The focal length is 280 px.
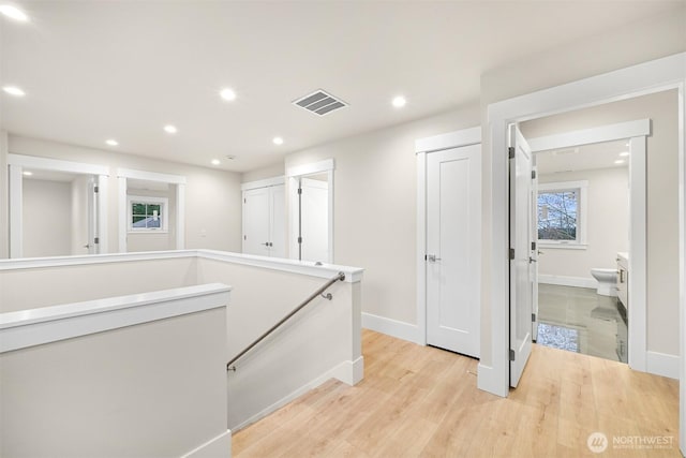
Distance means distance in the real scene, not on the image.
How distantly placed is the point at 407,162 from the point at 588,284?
5.36 metres

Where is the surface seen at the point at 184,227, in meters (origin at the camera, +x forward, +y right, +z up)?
(5.50, -3.08, 0.02)

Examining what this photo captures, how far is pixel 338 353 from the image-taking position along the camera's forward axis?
240 centimetres

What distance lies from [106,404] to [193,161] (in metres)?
4.94

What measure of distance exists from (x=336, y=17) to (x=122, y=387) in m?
2.22

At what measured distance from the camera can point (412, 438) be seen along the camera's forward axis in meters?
1.71

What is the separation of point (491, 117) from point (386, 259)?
1911 millimetres

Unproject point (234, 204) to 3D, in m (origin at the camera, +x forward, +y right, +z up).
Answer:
(6.25, -2.41, 0.55)

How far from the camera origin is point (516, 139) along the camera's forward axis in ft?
7.29

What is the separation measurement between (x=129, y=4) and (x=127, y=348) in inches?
72.1

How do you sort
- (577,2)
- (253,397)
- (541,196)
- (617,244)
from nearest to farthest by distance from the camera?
1. (577,2)
2. (253,397)
3. (617,244)
4. (541,196)

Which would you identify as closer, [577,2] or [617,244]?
[577,2]

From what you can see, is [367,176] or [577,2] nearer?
[577,2]

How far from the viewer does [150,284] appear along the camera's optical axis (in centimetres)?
369

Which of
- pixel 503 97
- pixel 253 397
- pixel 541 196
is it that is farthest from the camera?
pixel 541 196

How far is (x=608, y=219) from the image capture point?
224 inches

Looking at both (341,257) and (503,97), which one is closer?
(503,97)

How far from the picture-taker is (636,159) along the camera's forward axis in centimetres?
254

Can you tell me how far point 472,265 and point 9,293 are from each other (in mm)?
4605

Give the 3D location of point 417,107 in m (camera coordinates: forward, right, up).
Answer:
(2.93, 0.77, 1.26)

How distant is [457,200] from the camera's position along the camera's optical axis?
9.53 ft

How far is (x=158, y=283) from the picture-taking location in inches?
148

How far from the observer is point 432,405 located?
202 cm
